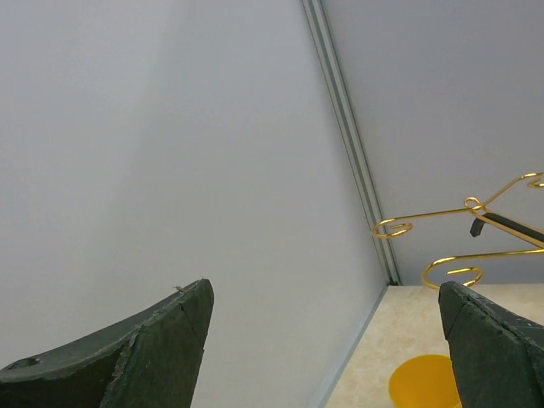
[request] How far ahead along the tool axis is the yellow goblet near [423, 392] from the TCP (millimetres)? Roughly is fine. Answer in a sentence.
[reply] The approach depth from the fingertips to the yellow goblet near [423, 392] is about 72 mm.
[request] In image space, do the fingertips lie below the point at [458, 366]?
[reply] No.
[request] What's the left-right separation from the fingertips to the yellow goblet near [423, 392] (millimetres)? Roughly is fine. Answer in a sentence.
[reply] I need to move sideways to line up with the yellow goblet near [423, 392], and the move is 112 mm right.
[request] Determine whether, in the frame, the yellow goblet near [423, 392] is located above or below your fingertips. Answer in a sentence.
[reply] The yellow goblet near [423, 392] appears below the fingertips in the frame.
